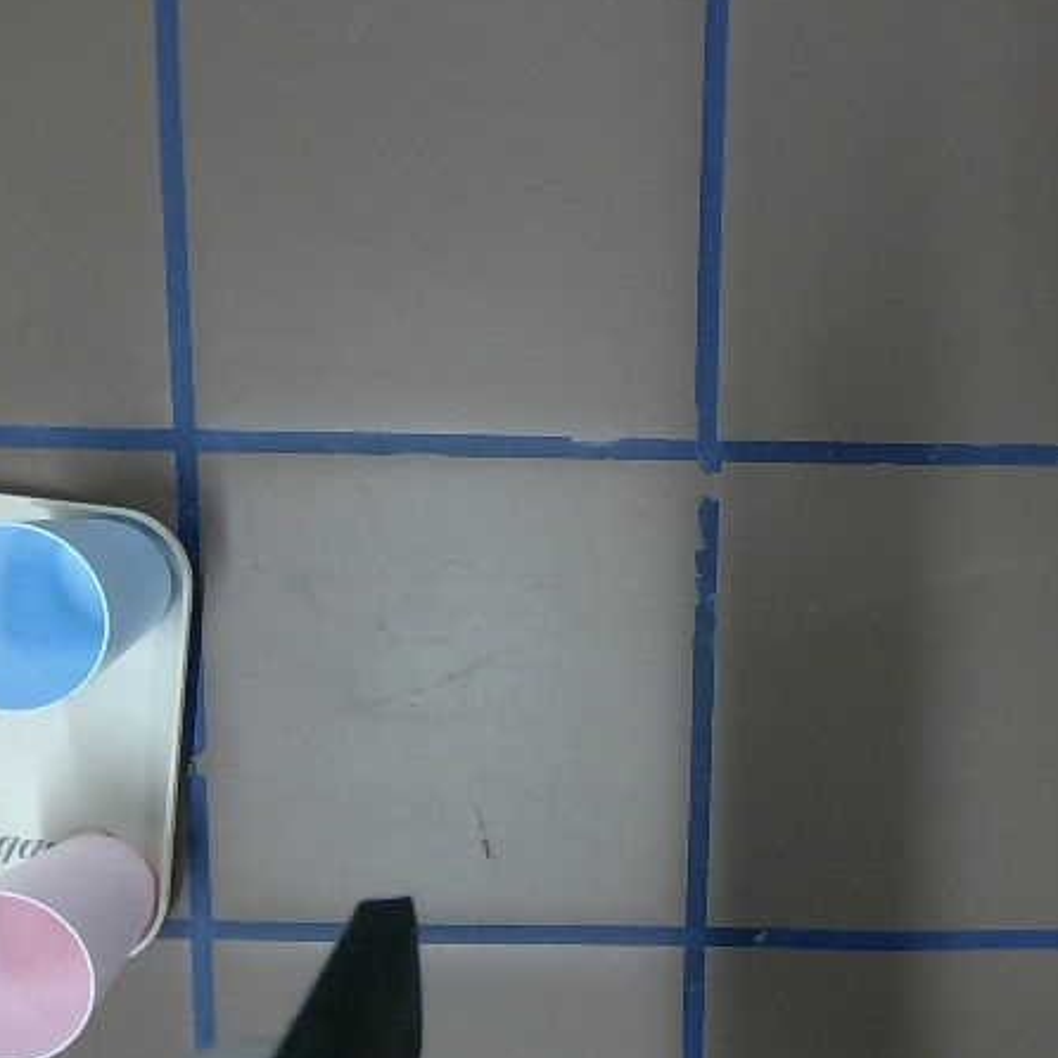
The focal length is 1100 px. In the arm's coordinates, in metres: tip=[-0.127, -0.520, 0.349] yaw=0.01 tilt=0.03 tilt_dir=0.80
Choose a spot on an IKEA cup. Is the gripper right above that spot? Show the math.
IKEA cup: at (27, 606)
Going straight down, the gripper lands at: (680, 574)
Offset right in the picture ≈ -0.289 m
Offset up in the picture ≈ -0.004 m
Picture right, in the arm's axes = (cos(yaw), sin(yaw)) = (cos(0.01), sin(0.01)) = (1.000, 0.010)
Picture up, in the arm's axes = (-sin(yaw), cos(yaw)) = (-0.010, 1.000)
Move = offset right · picture right + offset up · picture up = -0.289 · (1.000, 0.010) + (-0.004) · (-0.010, 1.000) = (-0.289, -0.007) m
Target = tip + move = (-0.127, -0.520) + (-0.289, -0.007) = (-0.416, -0.527) m
Length of the move = √((-0.289)² + (-0.007)²) = 0.289 m
Lined up (within 0.02 m)? 0.289 ≥ 0.02, so no
